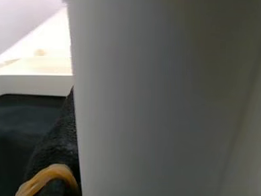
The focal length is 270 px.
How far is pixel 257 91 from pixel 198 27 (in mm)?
18

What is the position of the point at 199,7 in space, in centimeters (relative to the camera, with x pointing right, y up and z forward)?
(1.1, 1.5, 4.3)

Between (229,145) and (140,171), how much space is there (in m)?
0.020

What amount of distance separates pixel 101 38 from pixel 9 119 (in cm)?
30.0

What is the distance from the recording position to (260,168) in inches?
2.54

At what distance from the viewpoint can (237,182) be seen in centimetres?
6.5

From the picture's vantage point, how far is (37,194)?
0.066 meters

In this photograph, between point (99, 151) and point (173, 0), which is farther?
point (99, 151)

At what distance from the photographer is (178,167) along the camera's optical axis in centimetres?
6.1

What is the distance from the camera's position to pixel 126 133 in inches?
2.28

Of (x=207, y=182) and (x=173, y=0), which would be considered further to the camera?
(x=207, y=182)

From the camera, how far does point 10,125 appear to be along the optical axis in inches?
12.00

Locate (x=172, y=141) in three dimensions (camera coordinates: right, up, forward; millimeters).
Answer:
(9, -9, 57)

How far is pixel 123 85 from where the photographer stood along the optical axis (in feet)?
0.173

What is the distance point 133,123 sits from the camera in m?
0.056

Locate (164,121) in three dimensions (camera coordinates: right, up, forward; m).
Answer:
(0.007, -0.005, 0.055)

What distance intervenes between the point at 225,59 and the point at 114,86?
2.1cm

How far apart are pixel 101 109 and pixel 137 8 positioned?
23 mm

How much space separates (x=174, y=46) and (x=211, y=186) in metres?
0.036

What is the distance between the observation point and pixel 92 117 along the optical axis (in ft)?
0.198
